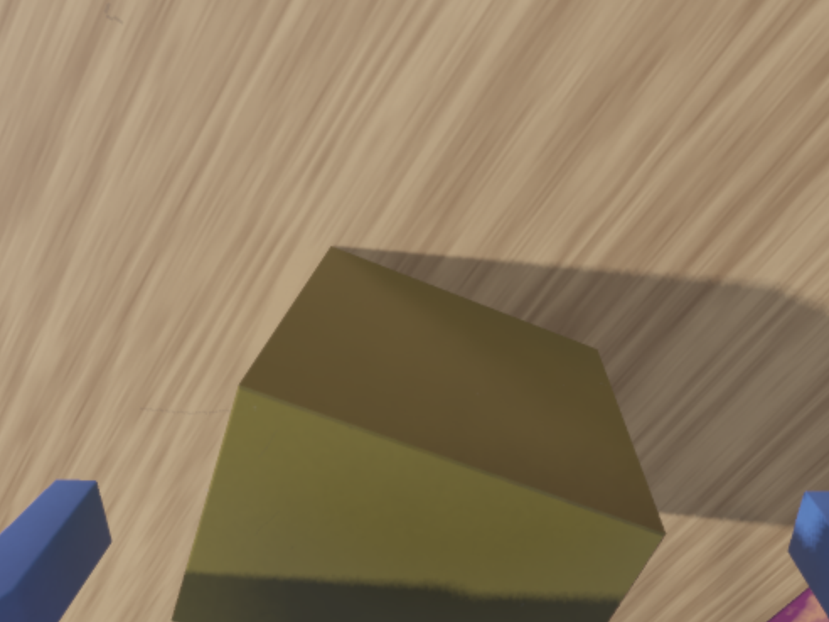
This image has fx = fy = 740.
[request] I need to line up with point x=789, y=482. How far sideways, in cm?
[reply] right: 7
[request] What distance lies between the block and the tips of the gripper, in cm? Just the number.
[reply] 3
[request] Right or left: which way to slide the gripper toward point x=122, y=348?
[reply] left
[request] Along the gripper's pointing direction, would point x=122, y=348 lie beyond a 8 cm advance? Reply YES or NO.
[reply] NO
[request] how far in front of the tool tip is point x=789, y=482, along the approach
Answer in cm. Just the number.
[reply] 4
